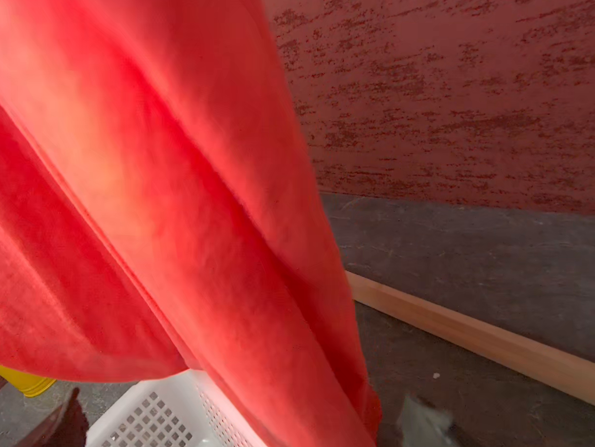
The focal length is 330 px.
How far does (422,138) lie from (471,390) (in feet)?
1.124

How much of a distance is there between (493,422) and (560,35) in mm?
377

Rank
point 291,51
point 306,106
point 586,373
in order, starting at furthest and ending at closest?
point 306,106
point 291,51
point 586,373

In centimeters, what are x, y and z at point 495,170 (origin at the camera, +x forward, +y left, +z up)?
(53.3, -27.6, 7.0)

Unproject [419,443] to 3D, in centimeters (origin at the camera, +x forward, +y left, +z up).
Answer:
(9.3, -3.1, -5.4)

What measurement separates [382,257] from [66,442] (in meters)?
0.502

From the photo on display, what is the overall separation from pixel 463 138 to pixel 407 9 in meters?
0.185

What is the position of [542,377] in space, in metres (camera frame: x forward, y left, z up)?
(0.350, -0.223, -0.135)

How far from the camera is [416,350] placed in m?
0.413

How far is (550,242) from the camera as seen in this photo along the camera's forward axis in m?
0.480

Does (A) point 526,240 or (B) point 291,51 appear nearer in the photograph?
(A) point 526,240

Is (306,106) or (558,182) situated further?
(306,106)

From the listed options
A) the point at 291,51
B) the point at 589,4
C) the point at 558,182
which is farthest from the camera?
the point at 291,51

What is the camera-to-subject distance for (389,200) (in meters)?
0.639

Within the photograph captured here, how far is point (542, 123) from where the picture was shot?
1.533ft

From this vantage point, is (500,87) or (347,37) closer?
(500,87)

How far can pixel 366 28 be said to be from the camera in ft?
1.648

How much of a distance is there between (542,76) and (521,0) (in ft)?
0.274

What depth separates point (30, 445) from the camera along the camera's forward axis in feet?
0.206

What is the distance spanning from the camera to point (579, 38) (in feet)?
1.326

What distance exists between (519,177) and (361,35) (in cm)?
29.0

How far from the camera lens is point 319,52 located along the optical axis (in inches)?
22.11

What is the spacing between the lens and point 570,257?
0.457 meters
